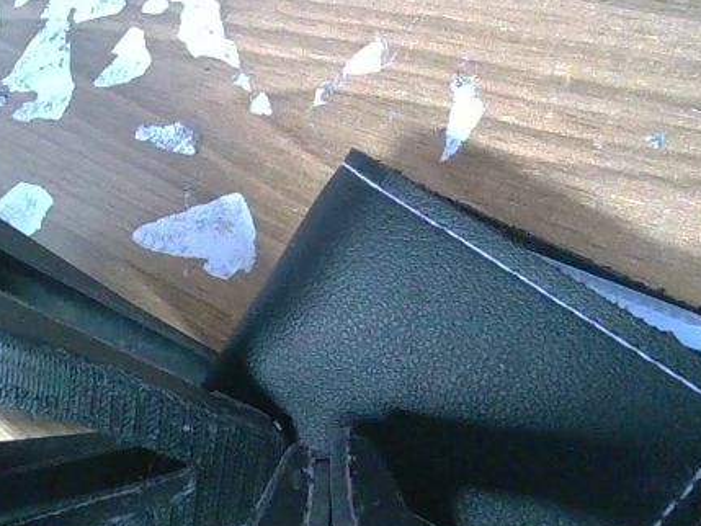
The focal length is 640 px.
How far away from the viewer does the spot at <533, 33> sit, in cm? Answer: 11.5 centimetres
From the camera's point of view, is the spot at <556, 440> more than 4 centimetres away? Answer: Yes
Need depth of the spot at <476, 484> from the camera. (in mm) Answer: 89 millimetres
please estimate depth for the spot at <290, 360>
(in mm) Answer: 104 millimetres
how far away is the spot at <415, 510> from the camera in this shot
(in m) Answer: 0.093 metres
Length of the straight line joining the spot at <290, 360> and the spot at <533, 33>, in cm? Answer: 7.2 centimetres
